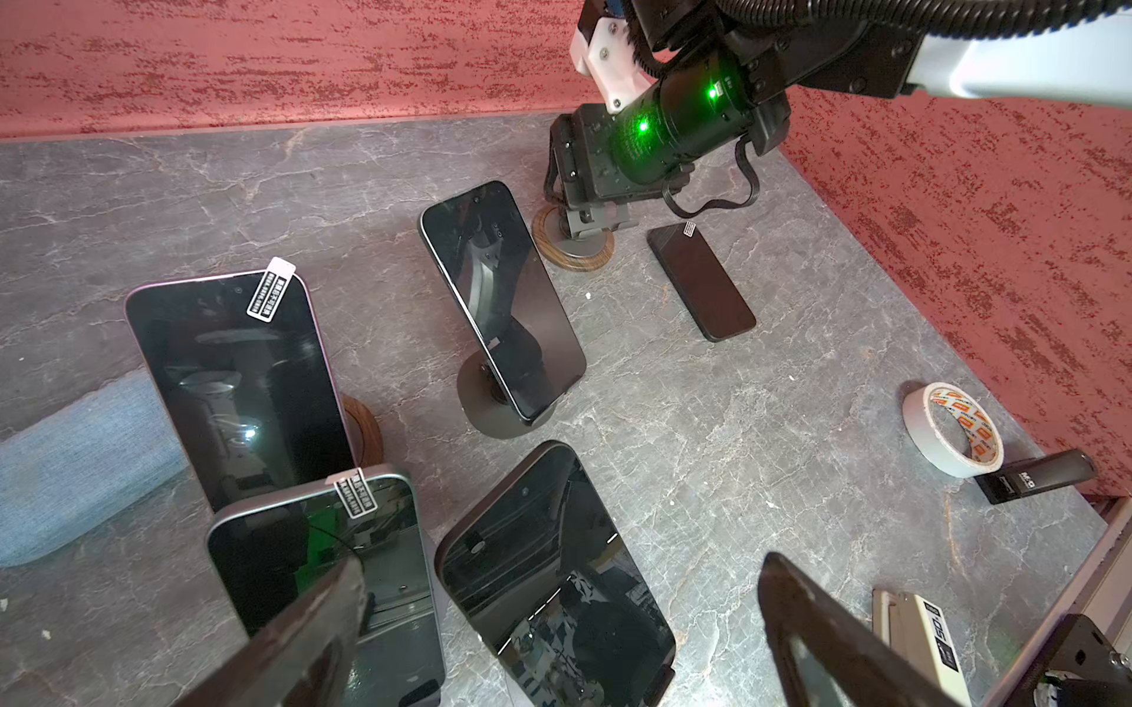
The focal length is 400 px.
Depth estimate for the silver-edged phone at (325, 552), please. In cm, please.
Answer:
Approximately 16.1 centimeters.
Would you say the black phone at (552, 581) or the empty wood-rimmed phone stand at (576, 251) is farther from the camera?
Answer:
I think the empty wood-rimmed phone stand.
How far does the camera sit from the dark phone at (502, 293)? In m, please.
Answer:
About 0.268 meters.
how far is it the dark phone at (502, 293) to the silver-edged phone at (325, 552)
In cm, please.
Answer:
Straight line: 16.5 centimeters.
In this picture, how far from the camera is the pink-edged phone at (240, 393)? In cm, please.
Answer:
That's 20.3 centimeters.
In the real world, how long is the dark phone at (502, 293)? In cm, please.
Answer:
Maybe 14.4 centimeters.
